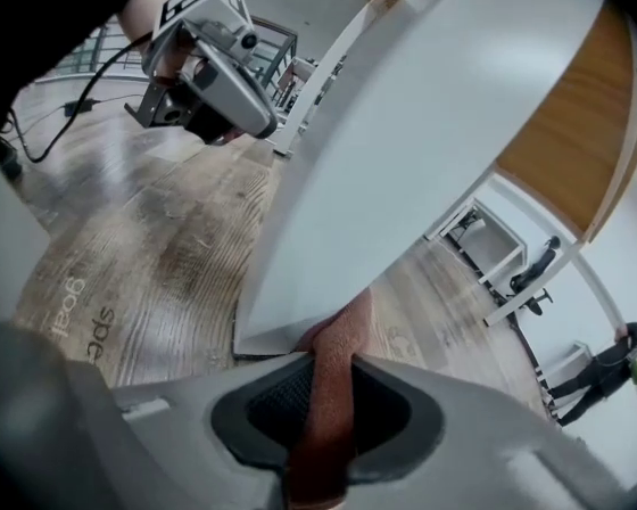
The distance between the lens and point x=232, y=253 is 21cm.
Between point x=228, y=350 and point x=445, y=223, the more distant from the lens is point x=445, y=223.
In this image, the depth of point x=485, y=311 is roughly 81cm.
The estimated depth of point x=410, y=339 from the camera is 26cm.
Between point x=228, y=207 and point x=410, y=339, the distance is 39cm.
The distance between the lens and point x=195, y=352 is 12cm.
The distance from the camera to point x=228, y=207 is 27cm.
